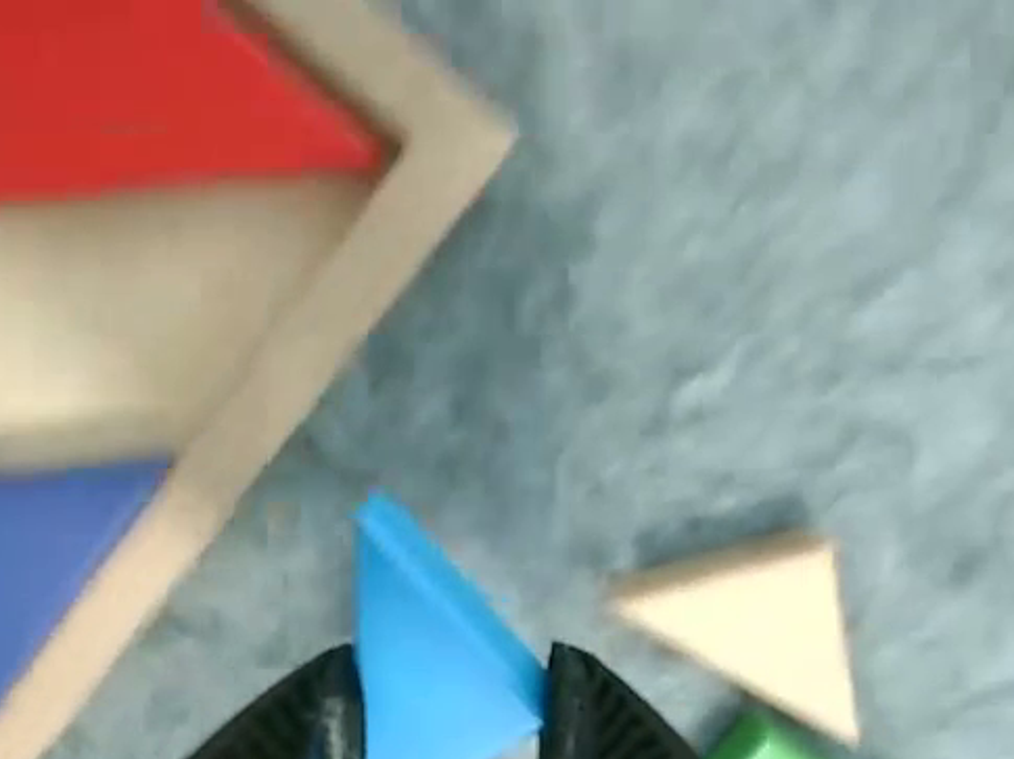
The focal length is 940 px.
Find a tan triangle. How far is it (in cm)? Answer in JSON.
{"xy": [753, 628], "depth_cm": 14.0}
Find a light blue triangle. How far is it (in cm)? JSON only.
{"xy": [425, 649], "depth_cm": 11.3}
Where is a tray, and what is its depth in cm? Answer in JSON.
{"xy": [320, 354], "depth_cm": 12.6}
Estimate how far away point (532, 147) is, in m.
0.13
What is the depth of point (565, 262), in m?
0.13
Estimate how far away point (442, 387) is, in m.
0.14
